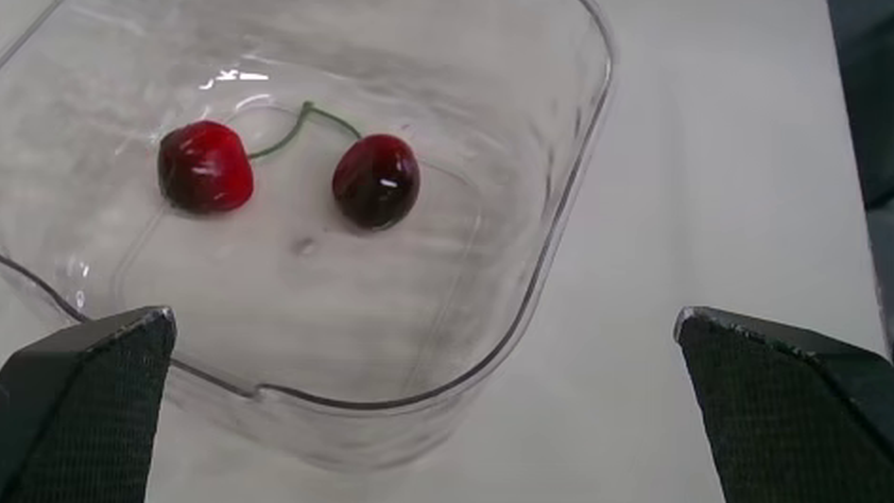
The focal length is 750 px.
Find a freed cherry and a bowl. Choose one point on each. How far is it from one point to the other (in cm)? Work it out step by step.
Freed cherry: at (203, 167), depth ≈ 24.0 cm
Bowl: at (339, 343), depth ≈ 23.7 cm
Gap across the image ≈ 7.1 cm
Depth gap = 24.0 - 23.7 = 0.3 cm
Straight-line distance = √(gap across the image² + depth gap²) = √(7.1² + 0.3²) = 7.1 cm
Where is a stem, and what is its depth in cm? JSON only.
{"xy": [309, 106], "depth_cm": 28.3}
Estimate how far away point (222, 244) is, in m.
0.252
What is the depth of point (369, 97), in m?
0.286
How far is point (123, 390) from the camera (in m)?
0.084
